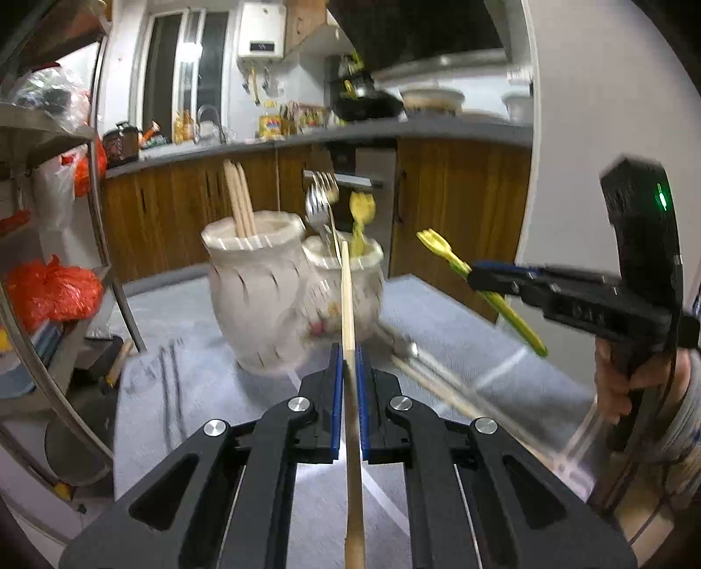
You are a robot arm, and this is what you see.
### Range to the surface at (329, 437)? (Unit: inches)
2.6 in

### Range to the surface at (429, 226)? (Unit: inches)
25.9 in

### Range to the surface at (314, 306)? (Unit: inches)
9.0 in

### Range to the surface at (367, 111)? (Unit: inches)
40.5 in

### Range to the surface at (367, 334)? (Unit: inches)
11.1 in

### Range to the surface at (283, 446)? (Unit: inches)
2.3 in

